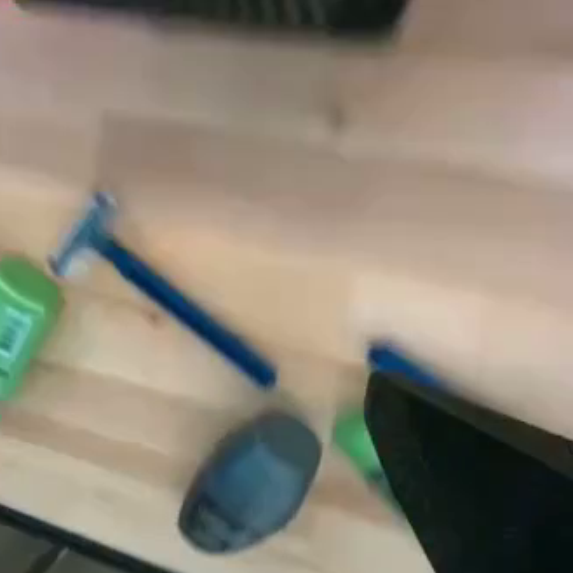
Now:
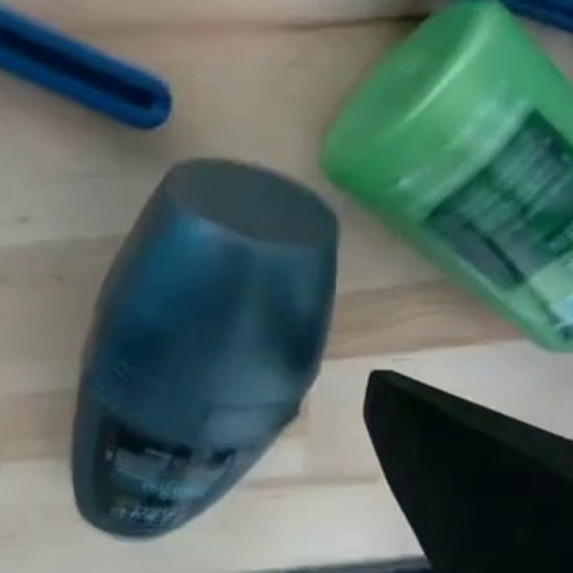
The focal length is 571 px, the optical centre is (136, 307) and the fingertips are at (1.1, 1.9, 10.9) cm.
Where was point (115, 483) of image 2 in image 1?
[198, 519]
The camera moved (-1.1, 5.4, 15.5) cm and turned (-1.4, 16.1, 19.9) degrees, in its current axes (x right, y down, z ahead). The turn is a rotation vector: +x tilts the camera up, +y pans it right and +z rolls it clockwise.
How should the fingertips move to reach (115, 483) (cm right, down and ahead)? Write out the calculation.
In image 1: (198, 519)
Lens distortion: small
With the camera's turn undone = (198, 519) rotated by (1.4, -16.1, -19.9) degrees = (105, 496)
Disparity in y = 496 - 483 = 13 px
Pixels from centre = 496 - 307 = 189 px
Depth = (focal length * move down - pixels from centre * move ahead) / disparity = (571 * 5.4 - 189 * 15.5) / 13 = (3083.4 - 2929.5) / 13 = 153.9 / 13 = 11.8 cm
Right of the camera = (x - centre x) * depth / focal length = (115 - 136) * 11.8 / 571 = -0.4 cm
Down from the camera = (y - centre y) * depth / focal length = (483 - 307) * 11.8 / 571 = 3.6 cm
Offset = (right, down, depth) - fingertips = (-0.4, 3.6, 11.8) - (1.1, 1.9, 10.9) = (-1.5, 1.7, 0.9) cm
Would closing now pinch that exact spot? no
